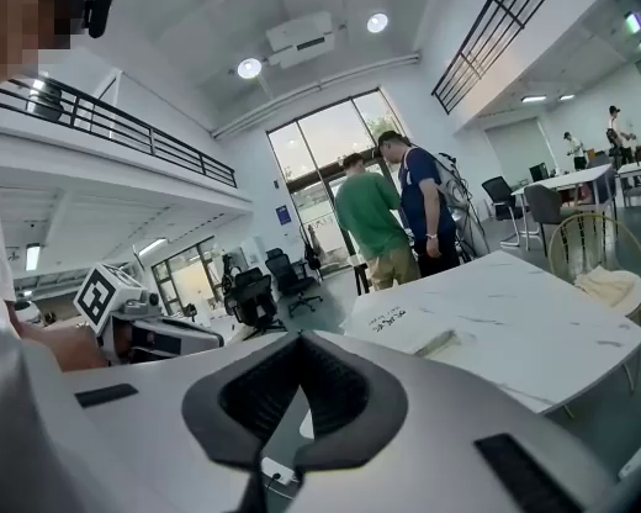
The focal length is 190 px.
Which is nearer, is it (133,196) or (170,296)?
(133,196)

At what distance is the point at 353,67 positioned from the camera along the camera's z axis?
3.553 meters

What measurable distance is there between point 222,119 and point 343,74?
3553 millimetres

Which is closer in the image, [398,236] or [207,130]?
[398,236]

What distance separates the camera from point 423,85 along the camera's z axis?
3731mm

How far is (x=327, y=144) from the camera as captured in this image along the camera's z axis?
4508mm

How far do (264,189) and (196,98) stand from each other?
309.3 cm

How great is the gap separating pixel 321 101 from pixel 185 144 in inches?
149.30

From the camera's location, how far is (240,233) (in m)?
4.700

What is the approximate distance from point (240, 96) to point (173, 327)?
6145 mm

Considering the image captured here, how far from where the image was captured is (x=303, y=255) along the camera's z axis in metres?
4.655

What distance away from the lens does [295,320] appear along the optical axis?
288.6 cm

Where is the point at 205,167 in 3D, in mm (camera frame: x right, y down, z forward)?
(-2537, -1956, 3374)

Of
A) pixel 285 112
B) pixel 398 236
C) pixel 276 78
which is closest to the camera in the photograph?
pixel 398 236

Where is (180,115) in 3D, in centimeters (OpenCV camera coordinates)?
(-312.6, -316.1, 281.4)

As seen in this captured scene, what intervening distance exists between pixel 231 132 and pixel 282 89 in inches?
73.09

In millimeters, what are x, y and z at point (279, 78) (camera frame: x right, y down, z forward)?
(-977, -4617, 3516)

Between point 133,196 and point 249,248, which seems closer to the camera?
point 133,196

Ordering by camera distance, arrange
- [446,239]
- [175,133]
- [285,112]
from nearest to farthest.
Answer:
1. [446,239]
2. [175,133]
3. [285,112]

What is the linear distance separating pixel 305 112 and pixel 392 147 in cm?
465.6

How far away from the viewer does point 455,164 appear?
107.8 cm

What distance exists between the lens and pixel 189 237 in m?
4.764

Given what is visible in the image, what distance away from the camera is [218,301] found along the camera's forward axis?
4.974 meters
